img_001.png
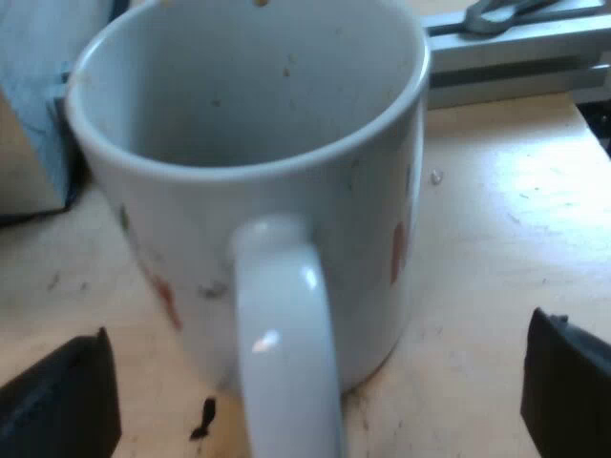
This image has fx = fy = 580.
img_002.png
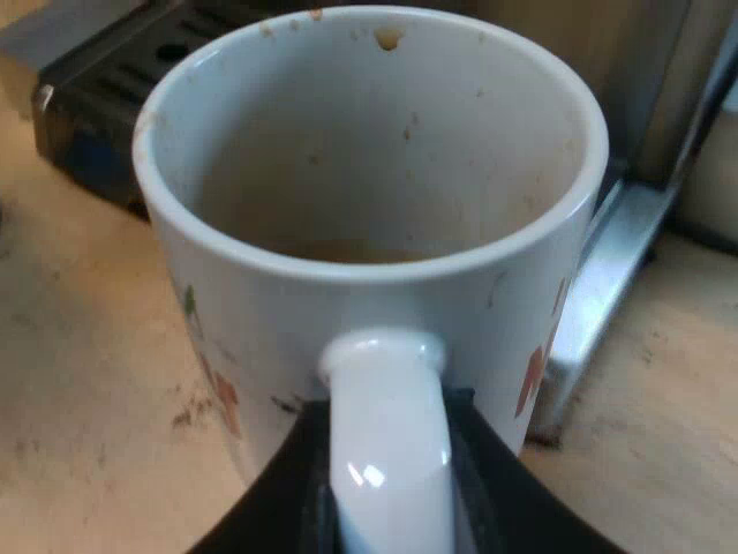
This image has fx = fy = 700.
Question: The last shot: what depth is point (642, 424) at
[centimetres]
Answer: The depth is 34 cm.

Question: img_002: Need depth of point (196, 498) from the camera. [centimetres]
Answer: Its depth is about 31 cm.

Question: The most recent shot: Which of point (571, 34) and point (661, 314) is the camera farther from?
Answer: Point (661, 314) is further away.

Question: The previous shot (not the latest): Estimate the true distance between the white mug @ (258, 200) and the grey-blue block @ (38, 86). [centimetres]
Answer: 15 cm or so.

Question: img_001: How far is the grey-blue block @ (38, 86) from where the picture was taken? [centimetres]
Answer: Looks like 22 cm.

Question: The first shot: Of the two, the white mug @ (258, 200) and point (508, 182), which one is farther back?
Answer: Point (508, 182) is the farther one.

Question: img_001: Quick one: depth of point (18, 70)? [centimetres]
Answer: It's about 21 cm away.

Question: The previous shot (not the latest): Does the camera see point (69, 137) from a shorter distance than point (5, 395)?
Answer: No

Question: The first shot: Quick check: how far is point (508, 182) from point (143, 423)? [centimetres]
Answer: It comes to 16 cm.

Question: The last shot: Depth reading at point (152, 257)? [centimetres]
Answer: Close to 40 cm.

